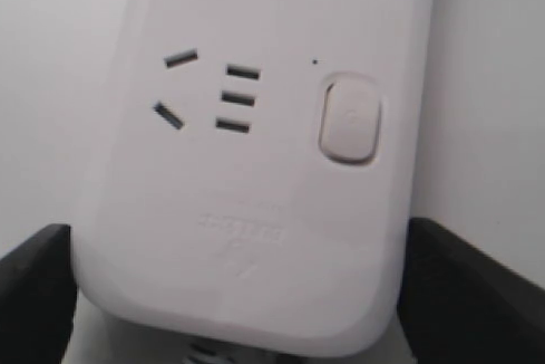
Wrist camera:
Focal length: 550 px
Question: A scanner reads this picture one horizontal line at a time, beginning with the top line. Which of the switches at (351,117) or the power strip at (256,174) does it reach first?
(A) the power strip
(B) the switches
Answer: B

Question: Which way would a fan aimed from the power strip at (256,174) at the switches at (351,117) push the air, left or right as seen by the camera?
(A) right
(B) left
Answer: A

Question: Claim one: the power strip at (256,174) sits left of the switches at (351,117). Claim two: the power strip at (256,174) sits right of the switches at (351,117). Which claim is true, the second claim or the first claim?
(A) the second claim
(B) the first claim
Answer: B

